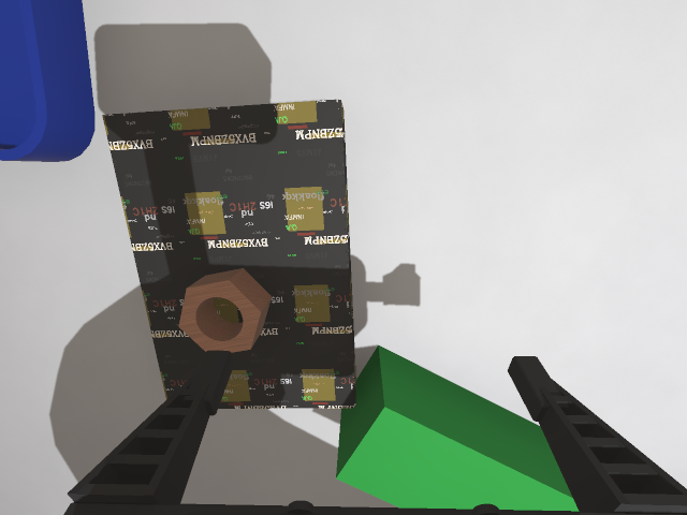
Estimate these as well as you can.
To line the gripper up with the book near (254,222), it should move 5.7 centimeters left and 1.5 centimeters up.
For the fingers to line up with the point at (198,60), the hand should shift 9.0 centimeters left.
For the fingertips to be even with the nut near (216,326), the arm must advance 5.5 centimeters.
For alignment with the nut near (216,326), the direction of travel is left.
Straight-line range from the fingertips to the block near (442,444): 9.0 centimeters.
